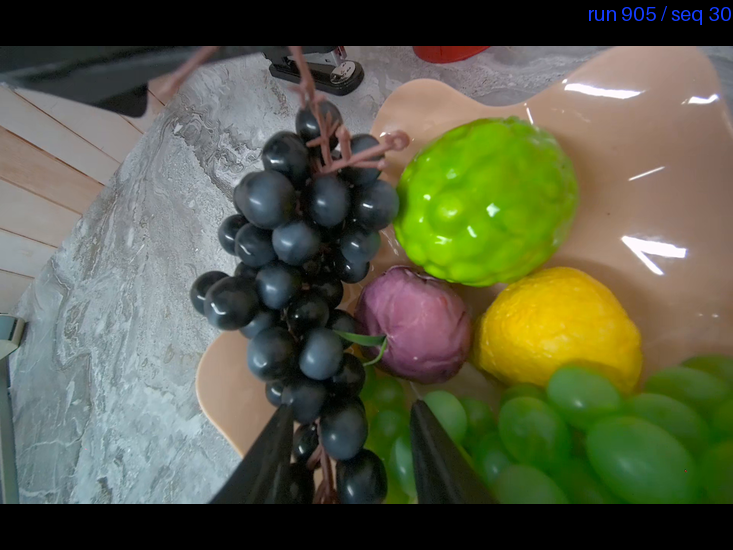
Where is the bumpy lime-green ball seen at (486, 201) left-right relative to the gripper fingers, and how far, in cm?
5 cm right.
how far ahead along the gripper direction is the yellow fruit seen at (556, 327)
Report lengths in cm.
1 cm.
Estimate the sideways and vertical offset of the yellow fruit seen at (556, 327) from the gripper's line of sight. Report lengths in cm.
7 cm right, 3 cm up.
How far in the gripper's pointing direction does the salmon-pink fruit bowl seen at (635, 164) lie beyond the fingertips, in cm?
5 cm.
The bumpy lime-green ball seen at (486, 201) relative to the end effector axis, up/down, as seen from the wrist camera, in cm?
7 cm up.
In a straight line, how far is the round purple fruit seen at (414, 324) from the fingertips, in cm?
4 cm.
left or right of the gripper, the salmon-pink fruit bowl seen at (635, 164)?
Right.
